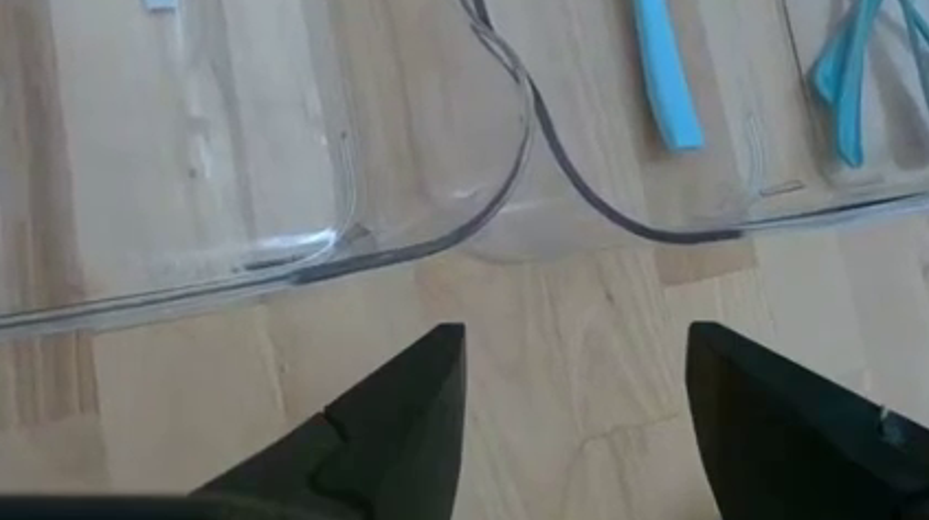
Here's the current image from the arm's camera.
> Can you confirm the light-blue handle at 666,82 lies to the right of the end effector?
Yes
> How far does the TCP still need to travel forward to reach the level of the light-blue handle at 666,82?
Roughly 7.3 inches
